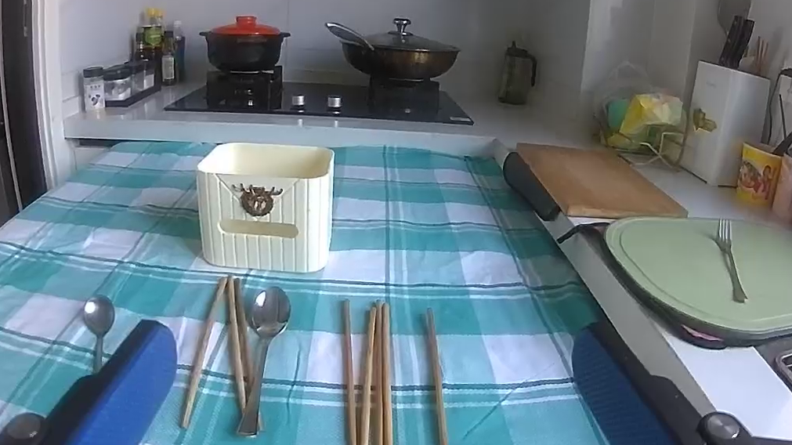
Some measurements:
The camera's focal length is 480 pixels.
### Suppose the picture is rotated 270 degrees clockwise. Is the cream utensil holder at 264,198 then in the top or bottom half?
Bottom

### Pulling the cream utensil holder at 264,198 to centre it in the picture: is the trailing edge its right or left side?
Left

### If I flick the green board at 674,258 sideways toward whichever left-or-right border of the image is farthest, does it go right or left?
Left

